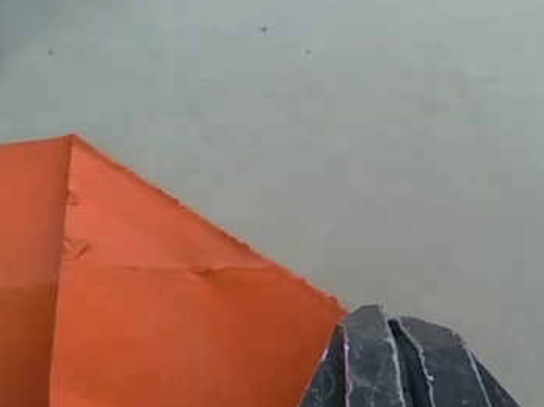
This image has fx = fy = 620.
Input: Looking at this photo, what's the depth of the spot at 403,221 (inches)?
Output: around 5 in
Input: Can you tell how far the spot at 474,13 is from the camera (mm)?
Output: around 189 mm
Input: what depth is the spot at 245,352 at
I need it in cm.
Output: around 10 cm
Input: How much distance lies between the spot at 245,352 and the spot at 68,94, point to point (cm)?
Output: around 8 cm
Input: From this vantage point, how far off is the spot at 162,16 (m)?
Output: around 0.18 m
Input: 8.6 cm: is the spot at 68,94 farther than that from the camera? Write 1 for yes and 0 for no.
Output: 1
